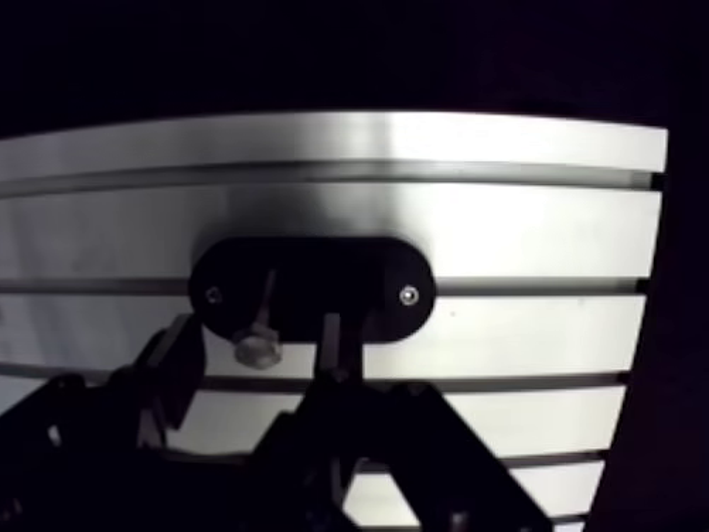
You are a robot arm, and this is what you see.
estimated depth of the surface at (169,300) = 9.4 inches
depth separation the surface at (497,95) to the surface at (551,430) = 2.0 inches
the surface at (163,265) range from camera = 9.1 inches
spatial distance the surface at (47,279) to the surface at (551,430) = 10.5 inches
